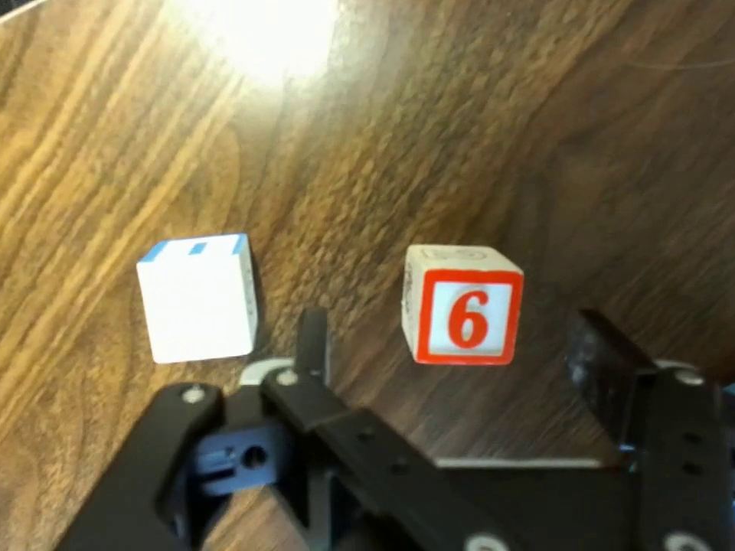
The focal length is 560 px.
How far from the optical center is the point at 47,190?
0.574 ft

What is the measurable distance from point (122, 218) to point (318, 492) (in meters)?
0.120

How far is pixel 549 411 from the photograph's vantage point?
21.3 cm

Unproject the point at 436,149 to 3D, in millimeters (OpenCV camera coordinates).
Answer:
(22, -41, 182)

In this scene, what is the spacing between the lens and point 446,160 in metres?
0.183

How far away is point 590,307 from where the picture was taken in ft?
0.662

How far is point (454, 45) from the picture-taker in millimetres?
173

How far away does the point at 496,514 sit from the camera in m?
0.083

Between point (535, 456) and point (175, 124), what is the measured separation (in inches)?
6.93

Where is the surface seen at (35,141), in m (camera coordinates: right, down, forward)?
(-0.103, -0.042, 0.171)

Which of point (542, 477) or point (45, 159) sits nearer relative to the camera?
point (542, 477)

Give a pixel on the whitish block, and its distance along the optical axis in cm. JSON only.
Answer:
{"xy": [200, 302], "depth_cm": 15.8}

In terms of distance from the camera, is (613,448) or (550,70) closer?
(550,70)

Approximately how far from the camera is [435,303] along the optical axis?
0.160 m

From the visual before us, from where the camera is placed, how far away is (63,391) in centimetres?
19.4

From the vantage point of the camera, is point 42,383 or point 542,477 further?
point 42,383

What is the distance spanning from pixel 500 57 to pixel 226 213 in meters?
0.099

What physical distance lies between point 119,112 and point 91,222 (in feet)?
0.120
